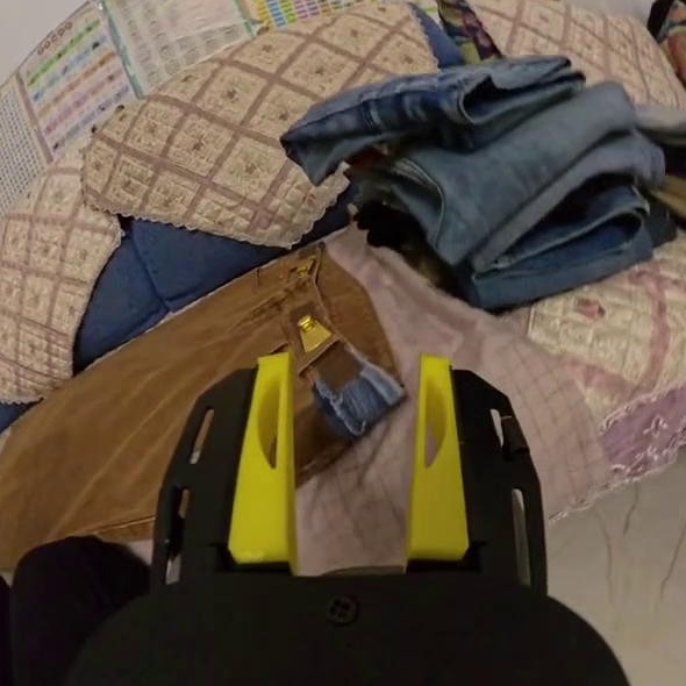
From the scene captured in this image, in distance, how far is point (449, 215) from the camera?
28.1cm

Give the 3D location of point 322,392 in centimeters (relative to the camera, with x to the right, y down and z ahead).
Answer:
(-2.1, 4.9, 32.5)

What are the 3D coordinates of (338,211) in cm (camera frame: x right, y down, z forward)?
(-1.4, -33.4, 79.7)

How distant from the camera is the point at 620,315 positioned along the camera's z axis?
0.299m

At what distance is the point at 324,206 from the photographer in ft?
2.575

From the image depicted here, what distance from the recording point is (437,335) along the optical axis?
1.247 feet

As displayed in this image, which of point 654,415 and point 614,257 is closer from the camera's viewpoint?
point 654,415

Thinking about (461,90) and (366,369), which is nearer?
(461,90)

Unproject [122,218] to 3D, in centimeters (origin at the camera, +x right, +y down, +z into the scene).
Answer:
(-68.0, -38.8, 84.9)

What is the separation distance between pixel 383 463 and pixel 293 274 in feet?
1.608

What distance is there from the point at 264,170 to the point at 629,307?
80.2 centimetres

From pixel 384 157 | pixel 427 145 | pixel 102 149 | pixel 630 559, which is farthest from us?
pixel 102 149

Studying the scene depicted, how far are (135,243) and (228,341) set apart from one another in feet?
2.144

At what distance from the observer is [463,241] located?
28.9 cm

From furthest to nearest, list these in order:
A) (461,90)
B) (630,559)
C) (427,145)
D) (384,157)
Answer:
(630,559)
(384,157)
(427,145)
(461,90)

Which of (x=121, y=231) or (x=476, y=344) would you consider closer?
(x=476, y=344)

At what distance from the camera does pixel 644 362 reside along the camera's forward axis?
26.7cm

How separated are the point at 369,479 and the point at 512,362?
0.605 ft

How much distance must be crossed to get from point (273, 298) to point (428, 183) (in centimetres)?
37.3

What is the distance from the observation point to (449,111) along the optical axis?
0.767ft

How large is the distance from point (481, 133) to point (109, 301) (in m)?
1.009

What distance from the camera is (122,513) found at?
29.5 centimetres

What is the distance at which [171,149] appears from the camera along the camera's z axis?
0.744 metres
